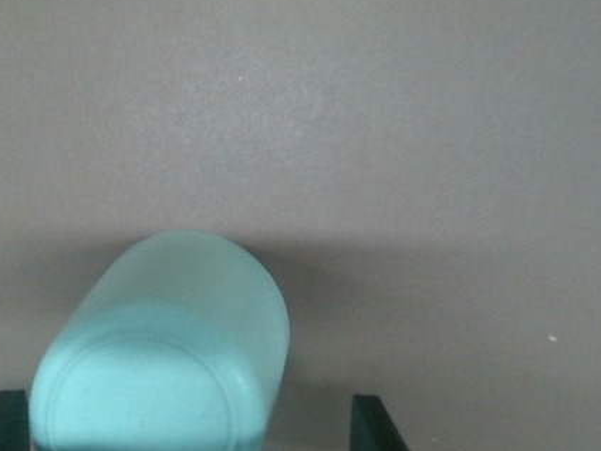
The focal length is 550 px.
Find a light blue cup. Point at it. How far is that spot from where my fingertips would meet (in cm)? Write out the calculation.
Where the fingertips would meet: pixel (194, 409), depth ≈ 16.4 cm
Light blue cup: pixel (156, 384), depth ≈ 12.0 cm
Ahead = object depth - fingertip depth = 12.0 - 16.4 = -4.4 cm
Right of the fingertips ≈ -0.5 cm
Down from the fingertips ≈ -2.1 cm
Distance = √(ahead² + right² + down²) = √((-4.4)² + (-0.5)² + (-2.1)²) = 4.9 cm
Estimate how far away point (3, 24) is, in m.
0.207
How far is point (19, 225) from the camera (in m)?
0.209
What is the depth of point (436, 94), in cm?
19.9
